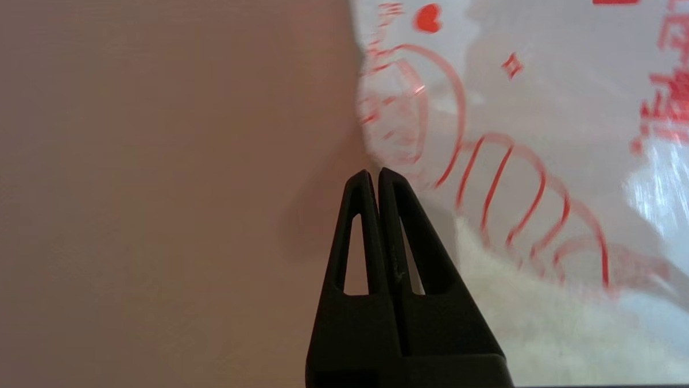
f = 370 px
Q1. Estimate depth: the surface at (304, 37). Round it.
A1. 30 centimeters.

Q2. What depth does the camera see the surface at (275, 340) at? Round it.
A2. 31 centimeters.

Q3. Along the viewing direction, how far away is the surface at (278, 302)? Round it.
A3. 30 centimeters.

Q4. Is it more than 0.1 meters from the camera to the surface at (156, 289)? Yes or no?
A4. Yes.

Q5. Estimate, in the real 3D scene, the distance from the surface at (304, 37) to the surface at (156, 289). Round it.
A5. 22 centimeters.

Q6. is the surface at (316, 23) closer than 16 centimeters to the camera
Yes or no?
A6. No.

